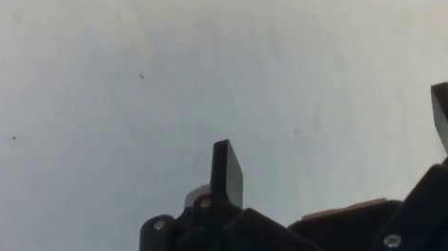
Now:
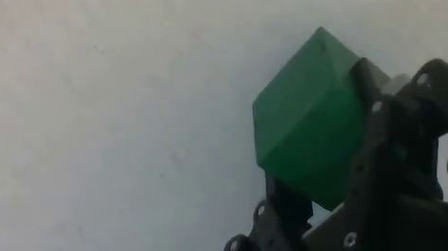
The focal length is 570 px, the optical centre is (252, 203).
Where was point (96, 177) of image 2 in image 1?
[241, 118]
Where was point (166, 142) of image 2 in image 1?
[316, 106]
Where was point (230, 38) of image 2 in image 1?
[417, 43]
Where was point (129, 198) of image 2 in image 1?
[256, 143]
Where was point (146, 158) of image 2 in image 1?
[292, 114]
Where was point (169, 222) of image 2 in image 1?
[276, 171]
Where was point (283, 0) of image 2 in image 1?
out of view
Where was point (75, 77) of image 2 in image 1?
[279, 32]
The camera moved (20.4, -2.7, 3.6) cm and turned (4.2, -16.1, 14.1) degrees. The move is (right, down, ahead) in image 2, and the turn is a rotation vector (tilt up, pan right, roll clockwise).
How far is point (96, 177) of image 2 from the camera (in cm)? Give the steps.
Same point in image 1: (241, 118)
Lens distortion: small
Without the rotation = (241, 118) rotated by (-4.2, 16.1, -14.1) degrees = (386, 144)
Shift in x = 386 - 96 = 290 px
Pixels from centre = 386 - 252 = 134 px
Depth = (focal length × move right - pixels from centre × move ahead) / shift = (570 × 20.4 - 134 × 3.6) / 290 = (11628 - 482.4) / 290 = 11145.6 / 290 = 38.4 cm
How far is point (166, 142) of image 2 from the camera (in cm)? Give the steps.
Same point in image 1: (316, 106)
Lens distortion: small
Without the rotation = (316, 106) rotated by (-4.2, 16.1, -14.1) degrees = (462, 109)
Shift in x = 462 - 166 = 296 px
Pixels from centre = 462 - 252 = 210 px
Depth = (focal length × move right - pixels from centre × move ahead) / shift = (570 × 20.4 - 210 × 3.6) / 296 = (11628 - 756) / 296 = 10872 / 296 = 36.7 cm
